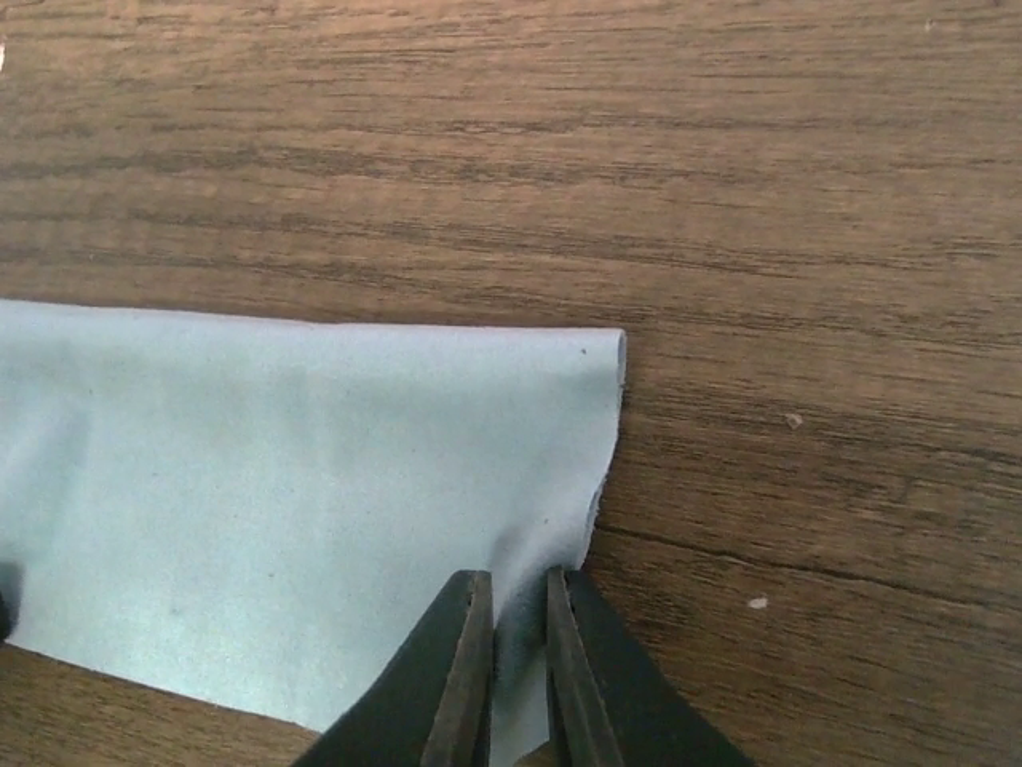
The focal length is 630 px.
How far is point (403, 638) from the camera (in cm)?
10.3
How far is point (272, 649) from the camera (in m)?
0.110
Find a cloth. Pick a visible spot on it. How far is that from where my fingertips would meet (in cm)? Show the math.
Where the fingertips would meet: pixel (518, 608), depth ~ 9.5 cm
Cloth: pixel (289, 497), depth ~ 11.2 cm
Forward = object depth - fingertip depth = 11.2 - 9.5 = 1.7 cm
Right of the fingertips ~ -4.1 cm
Down from the fingertips ~ -1.4 cm
Total distance = sqrt(forward**2 + right**2 + down**2) = sqrt(1.7**2 + (-4.1)**2 + (-1.4)**2) = 4.7 cm
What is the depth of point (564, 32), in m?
0.116
